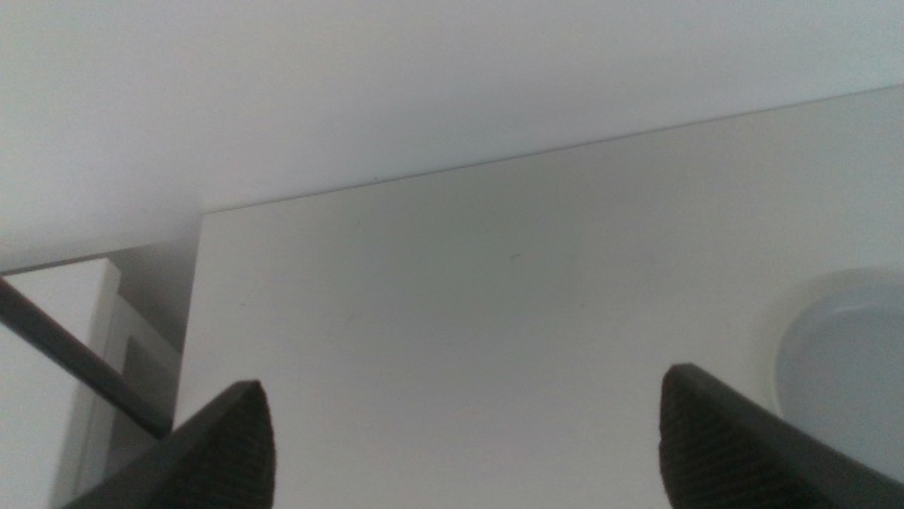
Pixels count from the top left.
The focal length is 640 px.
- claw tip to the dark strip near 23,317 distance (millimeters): 346
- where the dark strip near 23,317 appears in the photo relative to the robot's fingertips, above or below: above
